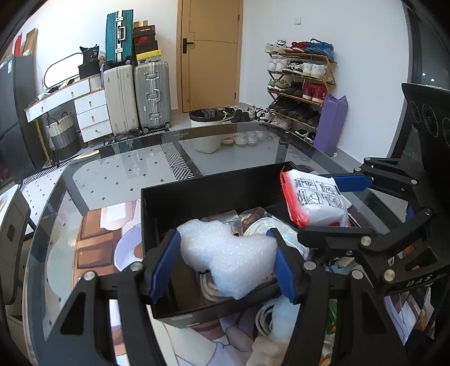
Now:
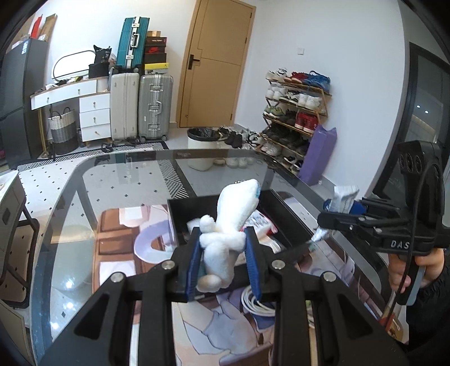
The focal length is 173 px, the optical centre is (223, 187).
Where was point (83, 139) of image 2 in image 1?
[85, 140]
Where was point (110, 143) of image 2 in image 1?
[112, 139]
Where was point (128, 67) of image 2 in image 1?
[119, 60]
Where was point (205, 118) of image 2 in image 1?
[208, 100]
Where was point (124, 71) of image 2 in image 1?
[115, 65]
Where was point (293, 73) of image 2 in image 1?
[293, 43]
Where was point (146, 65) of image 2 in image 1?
[138, 55]
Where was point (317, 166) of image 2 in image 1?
[332, 137]
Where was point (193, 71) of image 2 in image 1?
[189, 54]
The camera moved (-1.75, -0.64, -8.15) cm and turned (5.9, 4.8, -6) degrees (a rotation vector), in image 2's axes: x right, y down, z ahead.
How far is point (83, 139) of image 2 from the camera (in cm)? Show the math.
Same point in image 1: (85, 140)
Lens distortion: too large to triangulate
Depth ≈ 133.0 cm
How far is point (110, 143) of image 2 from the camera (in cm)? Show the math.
Same point in image 1: (112, 139)
Lens distortion: too large to triangulate
Depth ≈ 152.6 cm
